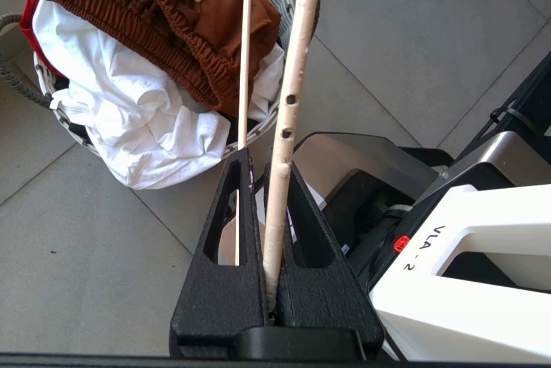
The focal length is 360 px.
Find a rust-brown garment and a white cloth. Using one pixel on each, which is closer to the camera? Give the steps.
Rust-brown garment: at (180, 31), depth ≈ 38.2 cm
White cloth: at (158, 141), depth ≈ 45.9 cm
Comparison: 38.2 < 45.9
Closer to the camera: rust-brown garment
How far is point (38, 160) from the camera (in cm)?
77.2
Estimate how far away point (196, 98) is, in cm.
44.9
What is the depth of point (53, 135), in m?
0.786
